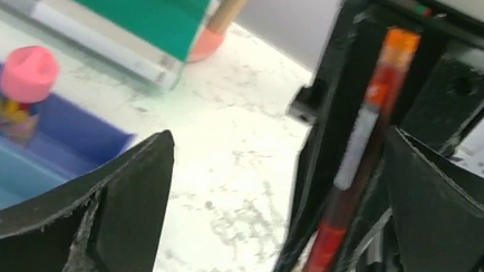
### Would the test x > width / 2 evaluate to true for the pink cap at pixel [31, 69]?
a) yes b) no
b

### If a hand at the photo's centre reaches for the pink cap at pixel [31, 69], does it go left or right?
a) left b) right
a

